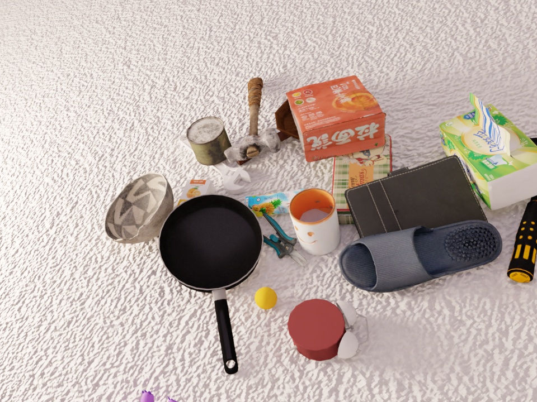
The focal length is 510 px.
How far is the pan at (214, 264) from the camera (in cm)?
97.0
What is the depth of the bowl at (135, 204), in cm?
111.6
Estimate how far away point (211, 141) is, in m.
1.146
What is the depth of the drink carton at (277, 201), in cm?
104.8
